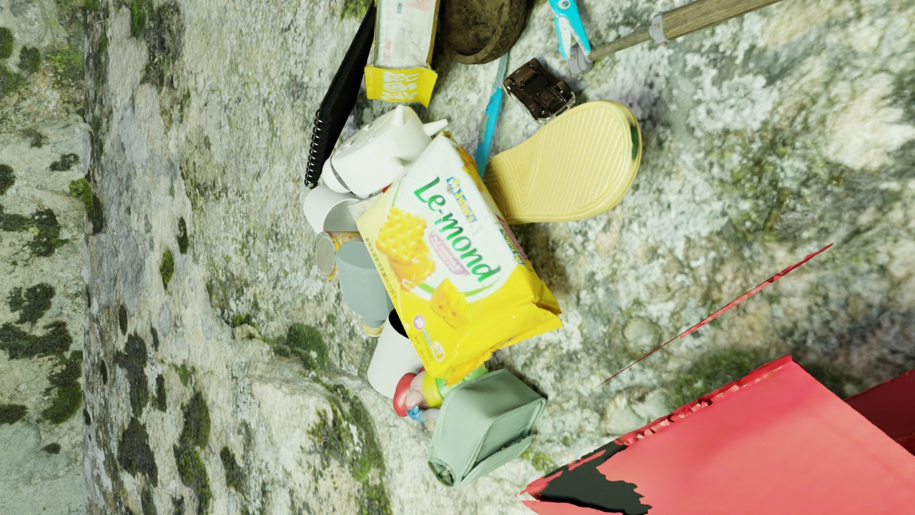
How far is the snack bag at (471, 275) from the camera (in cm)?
70.4
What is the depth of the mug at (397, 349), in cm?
88.2
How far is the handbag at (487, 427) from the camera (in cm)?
72.4
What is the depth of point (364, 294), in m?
0.857
